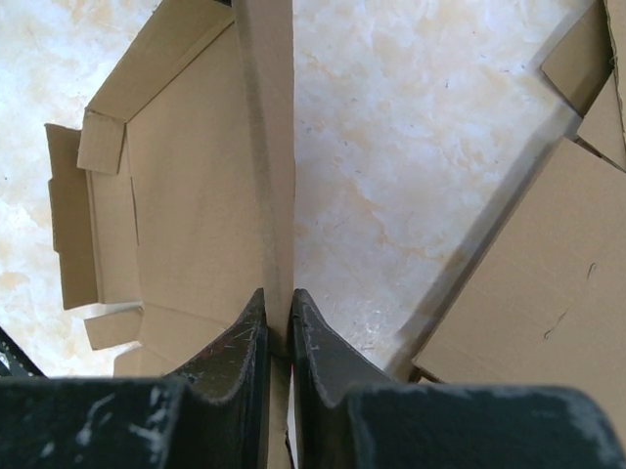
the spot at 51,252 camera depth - 29.9 cm
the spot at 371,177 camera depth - 30.7 cm
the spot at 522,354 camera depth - 27.9 cm
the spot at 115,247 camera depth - 29.0 cm
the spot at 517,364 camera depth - 28.0 cm
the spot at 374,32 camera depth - 30.6 cm
